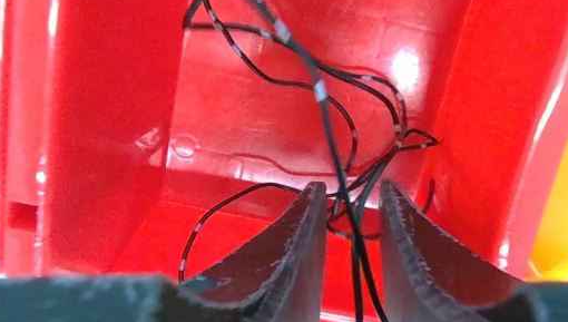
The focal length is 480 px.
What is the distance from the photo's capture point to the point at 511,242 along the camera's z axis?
0.111 meters

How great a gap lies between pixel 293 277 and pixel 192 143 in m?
0.116

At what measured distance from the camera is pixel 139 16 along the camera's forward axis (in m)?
0.135

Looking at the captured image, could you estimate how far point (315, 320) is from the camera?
0.412 feet

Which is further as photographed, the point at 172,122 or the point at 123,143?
the point at 172,122

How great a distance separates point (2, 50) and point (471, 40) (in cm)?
13.3

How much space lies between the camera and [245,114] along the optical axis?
0.599 ft

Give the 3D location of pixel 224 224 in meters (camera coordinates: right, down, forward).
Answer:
(-0.022, 0.024, 0.190)

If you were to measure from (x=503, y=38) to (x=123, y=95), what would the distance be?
10.7 centimetres

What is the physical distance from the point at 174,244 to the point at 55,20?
9.5 cm

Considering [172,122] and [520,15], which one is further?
[172,122]

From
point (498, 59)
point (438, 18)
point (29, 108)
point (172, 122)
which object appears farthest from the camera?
point (172, 122)

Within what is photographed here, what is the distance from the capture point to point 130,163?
15.6cm

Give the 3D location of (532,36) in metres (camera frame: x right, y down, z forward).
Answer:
(0.061, -0.031, 0.109)

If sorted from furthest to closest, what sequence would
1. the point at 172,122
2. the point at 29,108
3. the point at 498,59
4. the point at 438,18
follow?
the point at 172,122 → the point at 438,18 → the point at 498,59 → the point at 29,108

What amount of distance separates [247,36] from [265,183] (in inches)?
2.24

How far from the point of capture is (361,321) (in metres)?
0.166

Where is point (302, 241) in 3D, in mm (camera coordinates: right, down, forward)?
(4, 16, 98)

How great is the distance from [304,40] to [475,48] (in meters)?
0.060

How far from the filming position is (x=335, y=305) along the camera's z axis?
16.8 cm

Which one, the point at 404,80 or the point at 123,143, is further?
the point at 404,80

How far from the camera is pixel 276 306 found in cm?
6.8

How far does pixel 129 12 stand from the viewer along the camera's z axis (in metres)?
0.128
